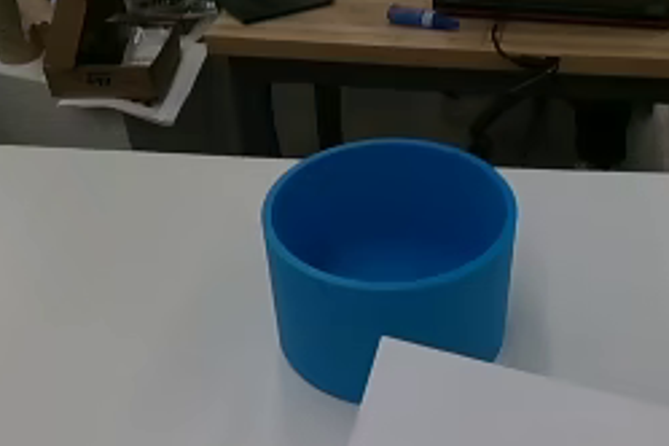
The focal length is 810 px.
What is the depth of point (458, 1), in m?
1.27
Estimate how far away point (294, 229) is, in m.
0.57
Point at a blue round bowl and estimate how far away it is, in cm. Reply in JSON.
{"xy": [390, 256], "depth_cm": 63.8}
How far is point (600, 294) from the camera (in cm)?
61.4
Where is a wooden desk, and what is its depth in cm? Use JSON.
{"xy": [509, 33], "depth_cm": 124.4}
